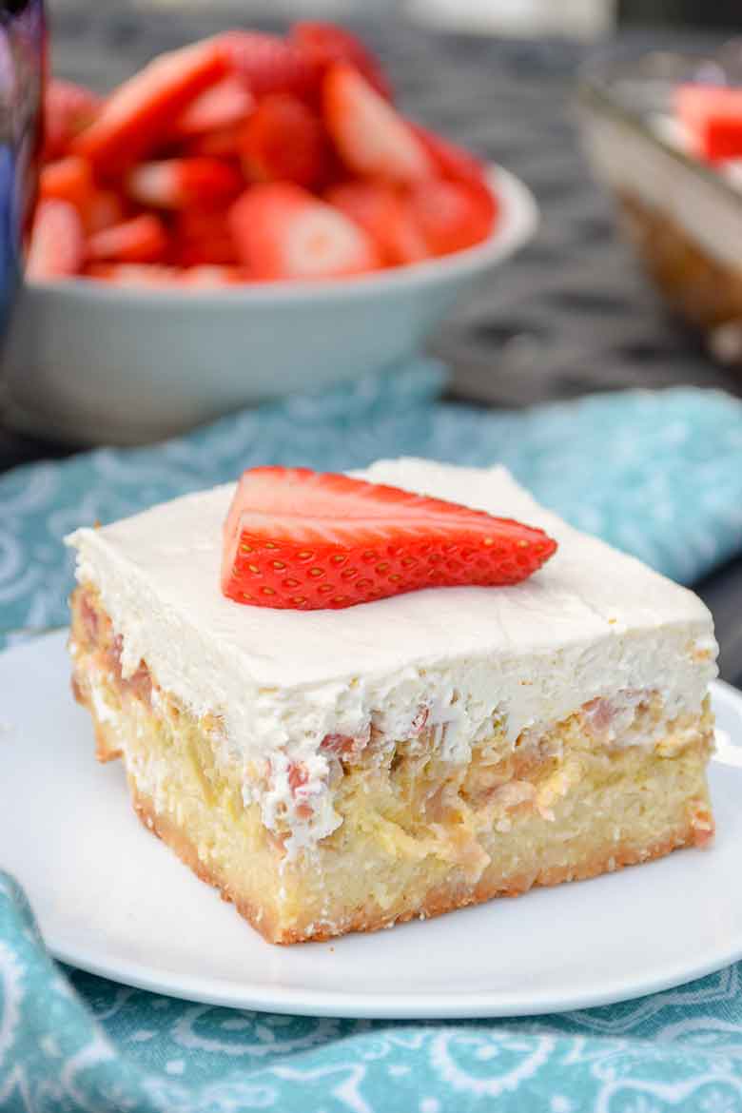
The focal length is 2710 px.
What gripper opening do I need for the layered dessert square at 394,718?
3.1 inches

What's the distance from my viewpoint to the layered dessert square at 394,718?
12.7 inches

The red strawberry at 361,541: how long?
1.6 inches

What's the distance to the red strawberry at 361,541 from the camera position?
13.0 inches

